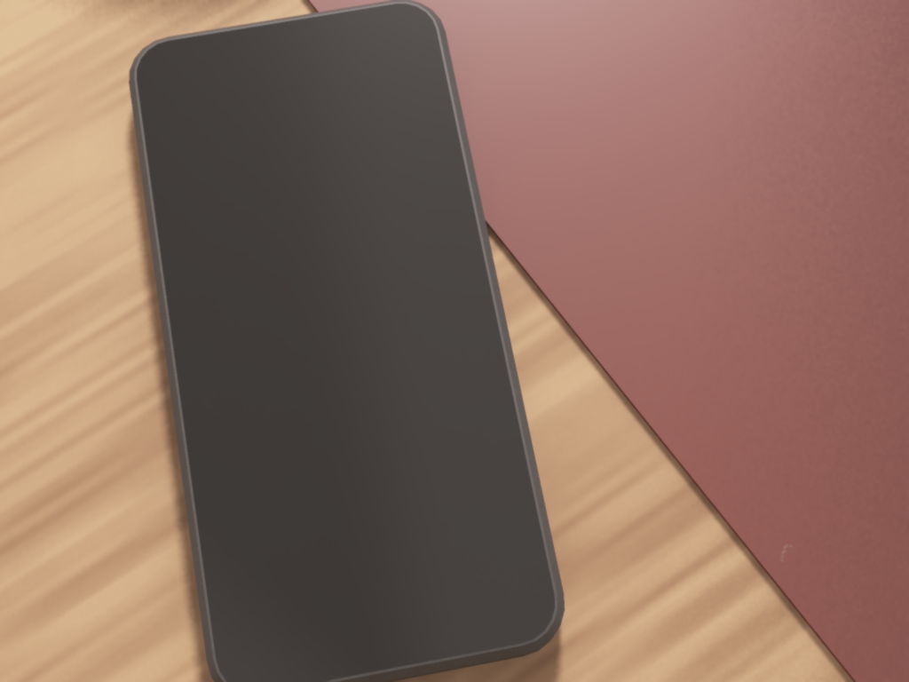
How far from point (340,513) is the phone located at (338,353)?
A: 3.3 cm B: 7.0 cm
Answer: A
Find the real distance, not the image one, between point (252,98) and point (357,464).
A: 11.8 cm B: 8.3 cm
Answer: B
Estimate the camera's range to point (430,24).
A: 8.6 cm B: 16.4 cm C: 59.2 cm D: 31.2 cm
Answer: D
